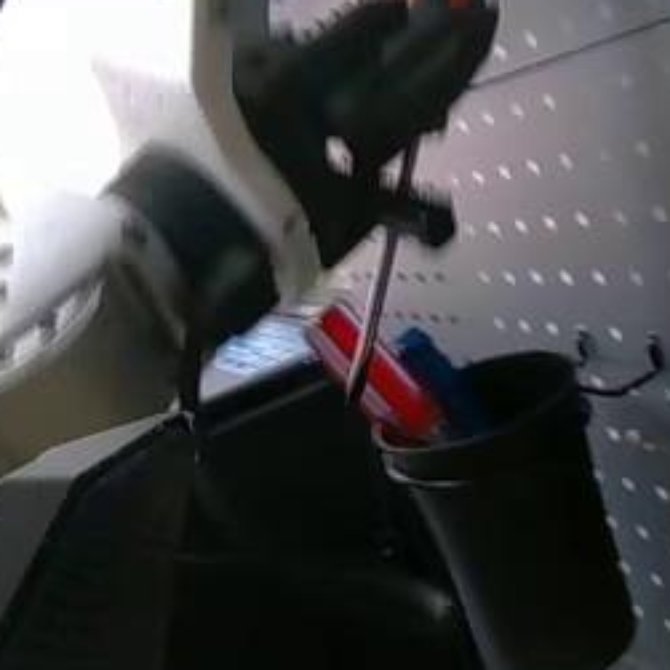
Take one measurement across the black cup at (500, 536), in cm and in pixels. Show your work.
Physical size ≈ 6.5 cm
Endpoints: (448, 565), (598, 484)
Size in pixels = √((598 - 448)² + (565 - 484)²) = 170 px
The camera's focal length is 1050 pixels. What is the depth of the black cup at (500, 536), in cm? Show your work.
Depth = focal length · physical size / size in pixels = 1050 · 6.5 / 170 = 40.1 cm
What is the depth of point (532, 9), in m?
0.386
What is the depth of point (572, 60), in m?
0.378
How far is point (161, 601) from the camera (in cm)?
9.4
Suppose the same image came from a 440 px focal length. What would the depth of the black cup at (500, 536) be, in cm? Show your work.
Depth = focal length · physical size / size in pixels = 440 · 6.5 / 170 = 16.8 cm
